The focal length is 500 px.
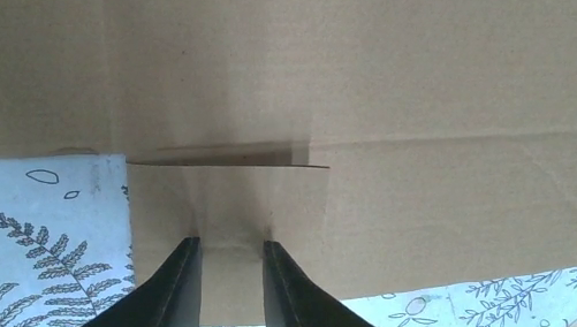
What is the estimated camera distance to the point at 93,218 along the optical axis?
14.1 cm

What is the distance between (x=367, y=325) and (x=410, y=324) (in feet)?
0.40

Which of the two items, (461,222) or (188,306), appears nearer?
(188,306)

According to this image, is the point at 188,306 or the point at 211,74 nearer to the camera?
the point at 188,306

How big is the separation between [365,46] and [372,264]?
7.5cm

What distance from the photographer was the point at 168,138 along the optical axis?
13.9 cm

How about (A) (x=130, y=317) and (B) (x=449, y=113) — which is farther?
(B) (x=449, y=113)

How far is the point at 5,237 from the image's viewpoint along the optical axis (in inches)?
5.28

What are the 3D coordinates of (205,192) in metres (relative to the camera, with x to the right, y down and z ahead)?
(-0.025, 0.009, 0.148)

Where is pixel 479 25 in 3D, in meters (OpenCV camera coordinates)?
(0.058, -0.042, 0.160)

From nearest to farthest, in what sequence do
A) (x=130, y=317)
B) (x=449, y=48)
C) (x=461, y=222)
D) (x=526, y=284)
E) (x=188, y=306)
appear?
(x=130, y=317), (x=188, y=306), (x=449, y=48), (x=461, y=222), (x=526, y=284)

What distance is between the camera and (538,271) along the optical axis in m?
0.21

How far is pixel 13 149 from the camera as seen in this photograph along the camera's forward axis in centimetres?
12.7

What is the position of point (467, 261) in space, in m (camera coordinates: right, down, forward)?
(0.066, 0.037, 0.190)

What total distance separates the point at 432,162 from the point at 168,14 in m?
0.10

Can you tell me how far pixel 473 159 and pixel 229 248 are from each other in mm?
88

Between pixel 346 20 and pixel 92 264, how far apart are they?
0.342 ft

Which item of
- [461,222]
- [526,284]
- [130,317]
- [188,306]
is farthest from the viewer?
[526,284]

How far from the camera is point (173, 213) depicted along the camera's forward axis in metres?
0.15

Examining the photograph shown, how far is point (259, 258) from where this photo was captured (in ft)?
0.53

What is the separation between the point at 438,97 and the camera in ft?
0.54

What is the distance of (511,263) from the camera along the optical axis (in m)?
0.20
